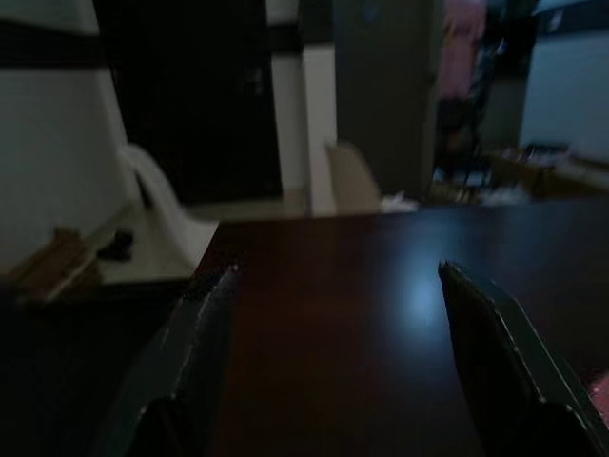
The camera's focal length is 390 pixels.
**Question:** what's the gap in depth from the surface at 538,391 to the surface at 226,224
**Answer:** 58.5 centimeters

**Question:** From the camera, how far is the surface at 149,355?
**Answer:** 7.2 centimeters

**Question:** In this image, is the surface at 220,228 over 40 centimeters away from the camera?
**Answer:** yes

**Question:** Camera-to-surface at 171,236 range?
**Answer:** 103.9 centimeters

